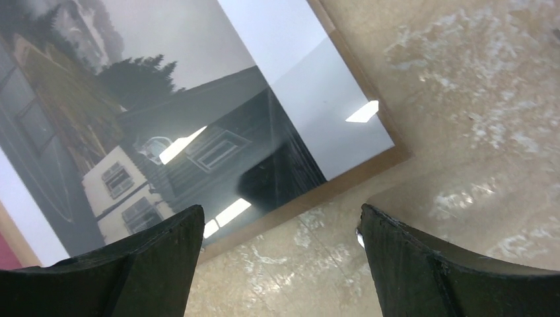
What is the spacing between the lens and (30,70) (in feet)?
0.672

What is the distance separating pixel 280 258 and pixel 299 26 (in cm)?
13.0

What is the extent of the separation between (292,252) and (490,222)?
0.103 meters

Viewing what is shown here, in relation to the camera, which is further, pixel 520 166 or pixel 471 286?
pixel 520 166

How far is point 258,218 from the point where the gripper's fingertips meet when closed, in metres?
0.026

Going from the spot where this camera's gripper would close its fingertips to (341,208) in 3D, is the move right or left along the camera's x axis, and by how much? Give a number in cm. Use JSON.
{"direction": "right", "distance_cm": 3.2}

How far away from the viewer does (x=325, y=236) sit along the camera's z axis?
0.532 feet

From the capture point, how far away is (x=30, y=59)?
0.203 m

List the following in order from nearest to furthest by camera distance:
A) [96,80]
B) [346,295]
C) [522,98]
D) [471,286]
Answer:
[471,286], [522,98], [346,295], [96,80]

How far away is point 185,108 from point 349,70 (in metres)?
0.096

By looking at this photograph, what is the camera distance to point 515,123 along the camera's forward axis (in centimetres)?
12.2

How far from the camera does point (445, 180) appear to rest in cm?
13.6

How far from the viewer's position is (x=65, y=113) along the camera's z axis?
0.203 m

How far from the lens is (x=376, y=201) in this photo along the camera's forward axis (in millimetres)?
149

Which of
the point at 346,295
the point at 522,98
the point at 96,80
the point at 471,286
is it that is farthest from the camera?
the point at 96,80

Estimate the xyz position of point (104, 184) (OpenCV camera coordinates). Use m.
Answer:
(-0.131, 0.016, 0.205)

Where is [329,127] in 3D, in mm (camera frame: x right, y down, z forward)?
(22, -17, 144)

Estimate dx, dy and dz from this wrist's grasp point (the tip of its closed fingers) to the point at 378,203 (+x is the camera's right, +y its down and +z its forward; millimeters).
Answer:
(50, -5, 1)

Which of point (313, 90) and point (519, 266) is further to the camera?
point (313, 90)

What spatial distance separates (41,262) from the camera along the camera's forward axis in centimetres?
25.1

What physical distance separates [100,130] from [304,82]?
0.483ft

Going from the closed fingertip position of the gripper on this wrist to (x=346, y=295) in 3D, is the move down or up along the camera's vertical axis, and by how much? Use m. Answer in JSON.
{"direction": "down", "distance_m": 0.051}

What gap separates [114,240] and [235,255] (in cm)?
10.0

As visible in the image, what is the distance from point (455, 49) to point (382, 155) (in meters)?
0.056

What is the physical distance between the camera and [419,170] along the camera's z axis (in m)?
0.139

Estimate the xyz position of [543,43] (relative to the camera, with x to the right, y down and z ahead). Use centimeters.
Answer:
(10.4, -4.8, 11.4)
